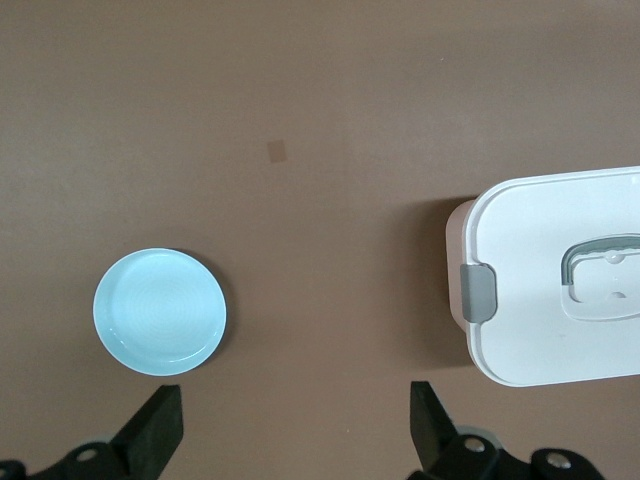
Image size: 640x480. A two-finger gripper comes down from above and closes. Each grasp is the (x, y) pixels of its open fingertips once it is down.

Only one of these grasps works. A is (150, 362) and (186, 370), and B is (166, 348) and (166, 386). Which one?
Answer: B

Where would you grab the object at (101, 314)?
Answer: [[191, 346], [206, 365]]

